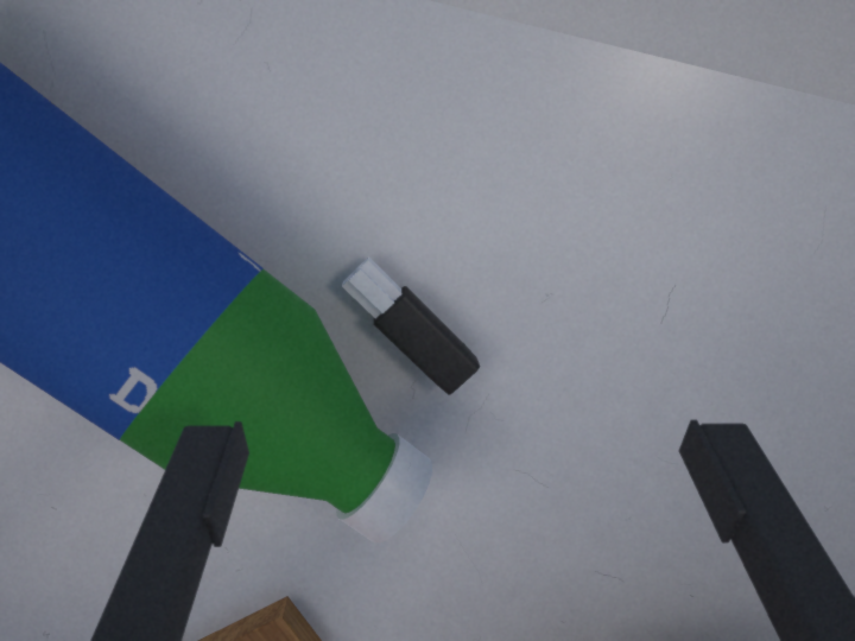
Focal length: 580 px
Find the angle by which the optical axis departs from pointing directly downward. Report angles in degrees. 17
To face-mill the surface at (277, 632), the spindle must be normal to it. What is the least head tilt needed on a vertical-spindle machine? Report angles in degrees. 0
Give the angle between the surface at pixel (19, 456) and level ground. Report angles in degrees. 0
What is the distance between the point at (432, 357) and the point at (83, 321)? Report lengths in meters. 0.097
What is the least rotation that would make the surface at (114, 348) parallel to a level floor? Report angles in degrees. 5
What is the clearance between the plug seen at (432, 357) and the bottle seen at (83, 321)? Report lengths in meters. 0.012
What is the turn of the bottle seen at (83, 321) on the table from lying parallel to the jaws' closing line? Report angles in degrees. 41
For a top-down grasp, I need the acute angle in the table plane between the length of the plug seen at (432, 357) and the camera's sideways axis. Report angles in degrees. 46
